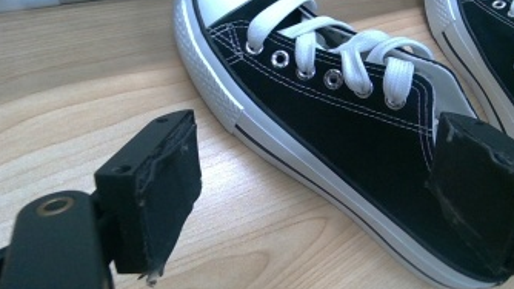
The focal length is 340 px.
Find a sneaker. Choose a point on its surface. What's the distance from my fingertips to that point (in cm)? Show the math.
Where the fingertips would meet: at (310, 122), depth ≈ 10.8 cm
Sneaker: at (330, 96), depth ≈ 16.9 cm
Ahead = object depth - fingertip depth = 16.9 - 10.8 = 6.1 cm
Right of the fingertips ≈ 1.3 cm
Down from the fingertips ≈ -1.6 cm
Total distance = √(ahead² + right² + down²) = √(6.1² + 1.3² + (-1.6)²) = 6.4 cm
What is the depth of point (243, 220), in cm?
17.4
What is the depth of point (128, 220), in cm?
7.2
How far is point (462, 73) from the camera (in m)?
0.291
